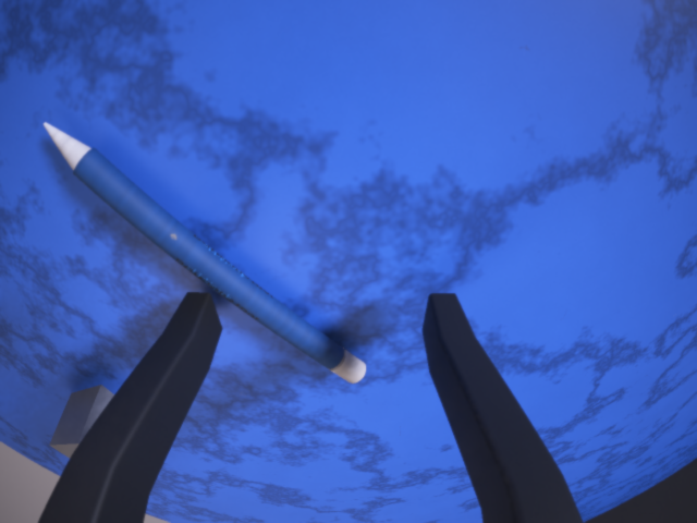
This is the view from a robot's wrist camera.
Operator: In gripper-forward terms, how far away is pixel [607, 382] from the tips? (Unit: mm)
Robot: approx. 15 millimeters
Operator: What lateral offset do the fingertips have to make up to be aligned with the pen? (Unit: mm)
Robot: left 31 millimeters
Operator: You're trying to reach pixel [40, 178]. Move left or right?
Robot: left
